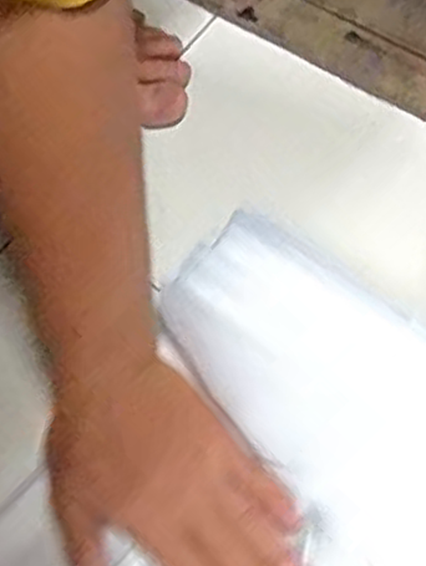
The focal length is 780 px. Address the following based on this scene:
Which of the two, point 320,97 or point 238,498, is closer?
point 238,498

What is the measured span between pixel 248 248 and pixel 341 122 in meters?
0.181

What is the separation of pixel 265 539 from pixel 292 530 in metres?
0.015

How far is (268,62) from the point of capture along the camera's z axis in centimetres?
58.0

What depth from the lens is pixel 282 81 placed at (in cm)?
57.8

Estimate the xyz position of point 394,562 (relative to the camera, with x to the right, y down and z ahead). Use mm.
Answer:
(93, 143, 387)

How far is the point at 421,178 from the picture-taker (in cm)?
54.8

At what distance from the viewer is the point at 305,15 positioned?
1.925ft

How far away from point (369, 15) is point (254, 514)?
14.98 inches

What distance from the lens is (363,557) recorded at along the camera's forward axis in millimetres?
387

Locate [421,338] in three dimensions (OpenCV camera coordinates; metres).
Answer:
(0.112, 0.030, 0.408)

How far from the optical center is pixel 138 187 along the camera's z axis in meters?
0.380

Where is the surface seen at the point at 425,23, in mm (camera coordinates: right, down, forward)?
(159, -194, 574)

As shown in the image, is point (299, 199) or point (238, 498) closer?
point (238, 498)

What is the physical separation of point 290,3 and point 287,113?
8.7 cm

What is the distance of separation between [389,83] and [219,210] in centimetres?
15.5

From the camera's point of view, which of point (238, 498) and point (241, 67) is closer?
point (238, 498)

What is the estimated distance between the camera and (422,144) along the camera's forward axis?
545 millimetres

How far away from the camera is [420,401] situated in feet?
1.299

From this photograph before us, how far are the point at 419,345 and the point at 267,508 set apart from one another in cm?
12.0

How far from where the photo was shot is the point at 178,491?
1.332 feet
